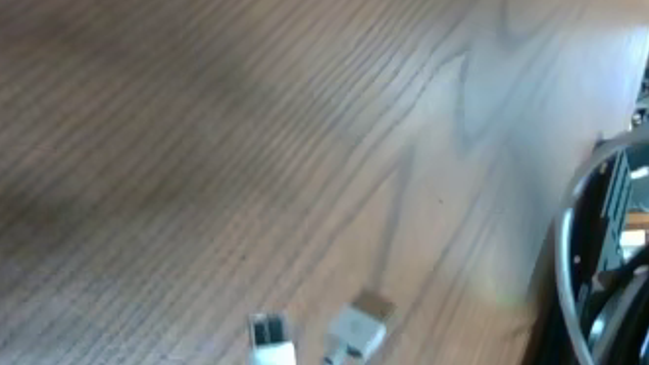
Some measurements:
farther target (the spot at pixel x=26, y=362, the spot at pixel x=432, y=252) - the spot at pixel x=432, y=252
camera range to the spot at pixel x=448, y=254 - 34.1 centimetres
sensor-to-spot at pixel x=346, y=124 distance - 27.5 centimetres
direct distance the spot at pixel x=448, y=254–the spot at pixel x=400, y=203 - 5.4 centimetres
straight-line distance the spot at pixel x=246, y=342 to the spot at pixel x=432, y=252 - 13.0 centimetres
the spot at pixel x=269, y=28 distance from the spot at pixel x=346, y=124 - 5.5 centimetres
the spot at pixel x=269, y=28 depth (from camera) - 24.2 centimetres
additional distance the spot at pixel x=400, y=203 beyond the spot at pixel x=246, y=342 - 7.6 centimetres
